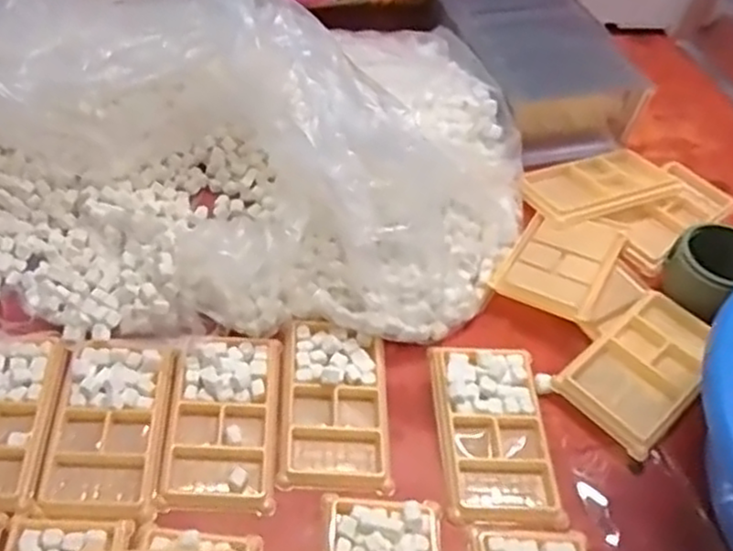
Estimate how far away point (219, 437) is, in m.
0.52
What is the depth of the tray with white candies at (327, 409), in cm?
53.4
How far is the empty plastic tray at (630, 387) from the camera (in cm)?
54.8
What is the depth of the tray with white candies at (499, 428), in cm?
52.7
